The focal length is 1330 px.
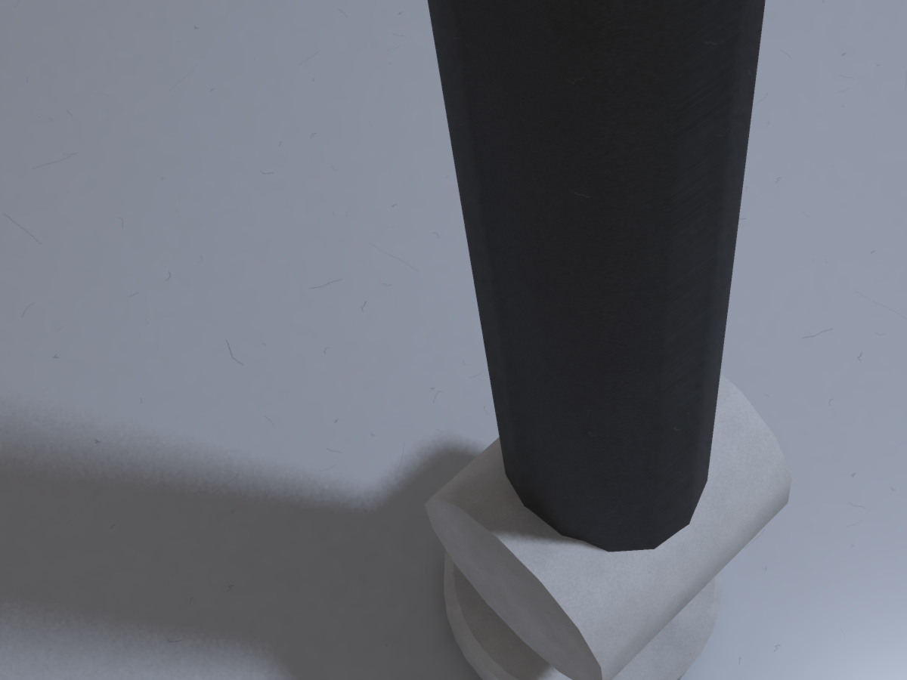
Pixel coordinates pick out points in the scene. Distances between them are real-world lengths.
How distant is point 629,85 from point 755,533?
0.914ft

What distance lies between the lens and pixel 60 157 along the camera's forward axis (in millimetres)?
716

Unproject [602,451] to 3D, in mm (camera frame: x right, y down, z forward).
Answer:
(44, 33, 393)

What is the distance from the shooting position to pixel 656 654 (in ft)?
1.87

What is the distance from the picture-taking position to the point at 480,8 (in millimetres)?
257

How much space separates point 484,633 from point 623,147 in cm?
33.9

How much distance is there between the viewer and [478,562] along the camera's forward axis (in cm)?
49.9

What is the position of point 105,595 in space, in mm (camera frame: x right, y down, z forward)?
(-161, 118, 613)

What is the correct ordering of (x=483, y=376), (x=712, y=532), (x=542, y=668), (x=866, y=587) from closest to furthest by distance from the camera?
(x=712, y=532) → (x=542, y=668) → (x=866, y=587) → (x=483, y=376)

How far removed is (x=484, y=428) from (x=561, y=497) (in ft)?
0.74

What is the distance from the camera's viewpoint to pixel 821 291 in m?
0.69

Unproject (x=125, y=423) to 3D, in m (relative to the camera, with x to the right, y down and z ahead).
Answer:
(-0.161, 0.041, 0.650)

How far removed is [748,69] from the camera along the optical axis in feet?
0.94

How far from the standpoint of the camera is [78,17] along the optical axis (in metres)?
0.76

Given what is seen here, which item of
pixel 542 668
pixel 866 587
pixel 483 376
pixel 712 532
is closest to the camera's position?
pixel 712 532

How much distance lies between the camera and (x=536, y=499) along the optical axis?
17.49 inches

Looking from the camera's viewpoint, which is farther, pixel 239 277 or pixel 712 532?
pixel 239 277

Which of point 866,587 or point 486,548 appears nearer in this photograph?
point 486,548

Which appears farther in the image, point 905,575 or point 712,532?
point 905,575

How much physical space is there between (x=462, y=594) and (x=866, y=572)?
0.638 feet

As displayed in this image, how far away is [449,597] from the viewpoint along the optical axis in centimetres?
58.2

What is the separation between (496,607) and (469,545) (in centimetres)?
4.7

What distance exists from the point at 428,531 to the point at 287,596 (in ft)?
0.24
